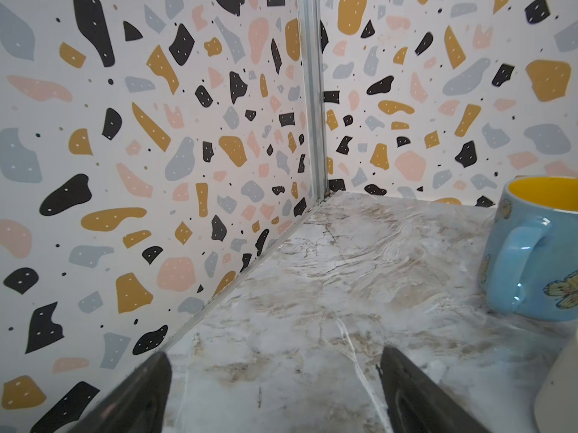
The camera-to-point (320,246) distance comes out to 16.3 inches.
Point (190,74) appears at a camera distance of 13.2 inches.
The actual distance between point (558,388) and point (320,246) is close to 11.1 inches.
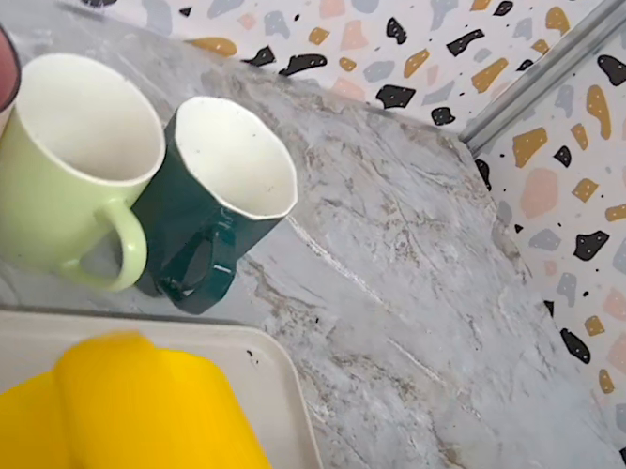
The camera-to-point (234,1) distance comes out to 24.4 inches.
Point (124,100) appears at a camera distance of 13.9 inches.
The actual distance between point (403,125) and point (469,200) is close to 4.6 inches.
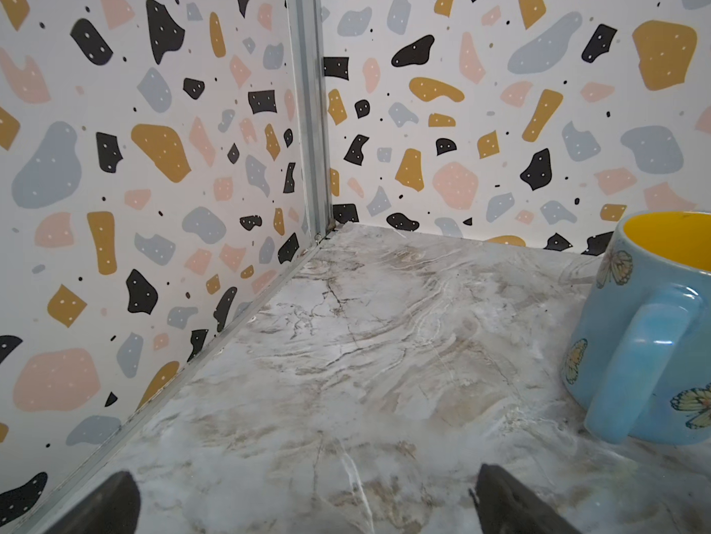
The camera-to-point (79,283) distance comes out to 9.9 inches.
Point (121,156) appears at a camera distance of 10.8 inches.
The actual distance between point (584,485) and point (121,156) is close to 15.7 inches.
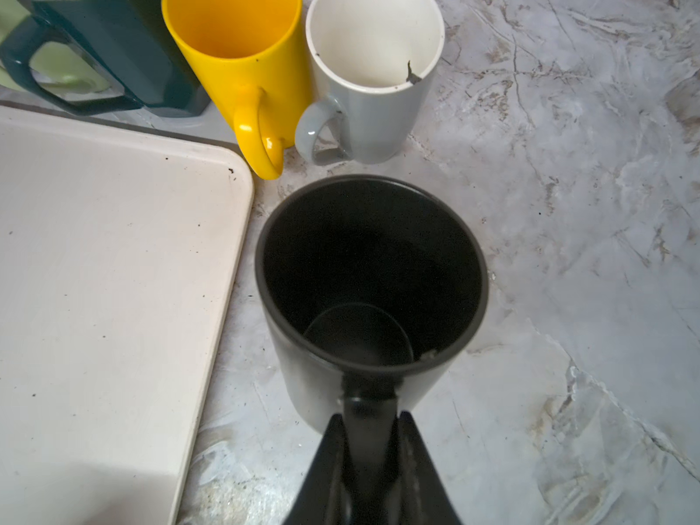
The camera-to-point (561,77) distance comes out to 10.9 inches.
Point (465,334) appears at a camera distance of 3.3 inches.
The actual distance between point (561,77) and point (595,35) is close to 2.6 inches.
